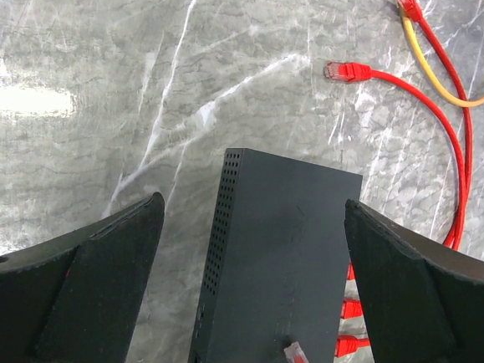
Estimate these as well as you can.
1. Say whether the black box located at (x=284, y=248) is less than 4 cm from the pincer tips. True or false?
False
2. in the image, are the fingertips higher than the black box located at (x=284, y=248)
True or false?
True
